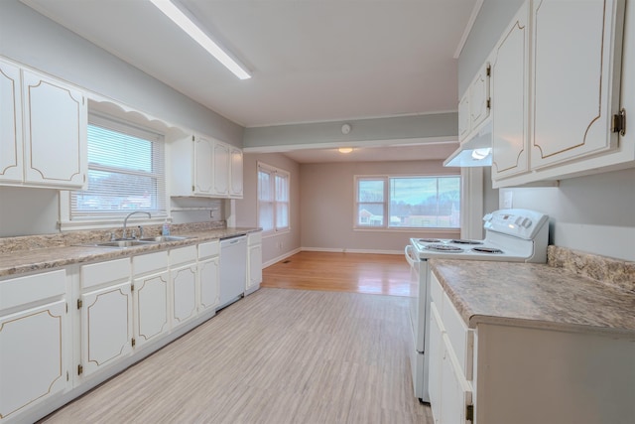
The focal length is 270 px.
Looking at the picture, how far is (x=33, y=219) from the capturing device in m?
1.95

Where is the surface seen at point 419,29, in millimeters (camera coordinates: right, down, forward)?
(751, -1349, 2016)

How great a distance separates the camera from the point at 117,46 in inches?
88.1

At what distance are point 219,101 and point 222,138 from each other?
0.61 m

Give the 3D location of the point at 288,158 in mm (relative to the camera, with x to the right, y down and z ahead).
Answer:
(-709, -1298, 6609)

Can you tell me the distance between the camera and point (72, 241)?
2.17 metres

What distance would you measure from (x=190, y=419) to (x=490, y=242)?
2338 mm

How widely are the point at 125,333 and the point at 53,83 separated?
5.91 feet

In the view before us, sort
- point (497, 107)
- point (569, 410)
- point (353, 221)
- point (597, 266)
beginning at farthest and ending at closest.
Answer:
point (353, 221)
point (497, 107)
point (597, 266)
point (569, 410)

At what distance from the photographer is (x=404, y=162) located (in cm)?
695

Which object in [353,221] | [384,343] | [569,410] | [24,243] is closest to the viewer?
[569,410]

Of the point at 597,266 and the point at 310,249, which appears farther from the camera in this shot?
the point at 310,249

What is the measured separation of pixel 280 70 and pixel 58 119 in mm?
1770

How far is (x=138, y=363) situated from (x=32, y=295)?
40.3 inches

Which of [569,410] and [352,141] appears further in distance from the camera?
[352,141]

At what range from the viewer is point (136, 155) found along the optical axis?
2.88 metres

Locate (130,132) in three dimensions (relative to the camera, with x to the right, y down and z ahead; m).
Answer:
(-1.91, -0.81, 2.79)

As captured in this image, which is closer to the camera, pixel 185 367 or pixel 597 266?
pixel 597 266

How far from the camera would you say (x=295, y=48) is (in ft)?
7.42

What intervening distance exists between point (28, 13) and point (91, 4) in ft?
1.39

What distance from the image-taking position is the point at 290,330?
276 centimetres

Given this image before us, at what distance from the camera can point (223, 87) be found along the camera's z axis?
9.89ft

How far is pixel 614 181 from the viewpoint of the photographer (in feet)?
3.72
